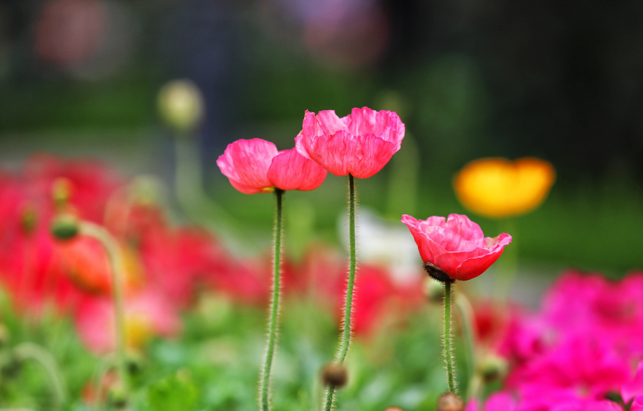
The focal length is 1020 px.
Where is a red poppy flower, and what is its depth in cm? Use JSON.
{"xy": [268, 167], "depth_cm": 65.9}
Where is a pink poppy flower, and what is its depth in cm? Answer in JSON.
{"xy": [351, 140], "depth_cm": 63.2}
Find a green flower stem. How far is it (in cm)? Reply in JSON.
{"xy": [117, 292], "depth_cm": 78.0}
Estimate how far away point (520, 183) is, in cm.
102.7
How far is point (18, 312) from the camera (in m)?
1.13
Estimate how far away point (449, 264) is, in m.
0.63
